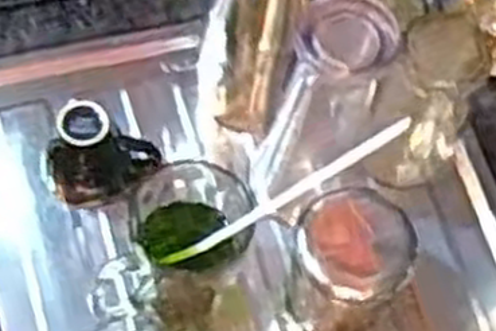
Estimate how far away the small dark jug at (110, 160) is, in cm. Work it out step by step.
Opposite edges: (61, 108), (152, 175)
Real size ≈ 7.9 cm
Apparent size = √((152 − 61)² + (175 − 108)²) = 113 px
Focal length ≈ 1030 px
Depth = focal length × real size ÷ apparent size = 1030 × 7.9 ÷ 113 = 72.0 cm
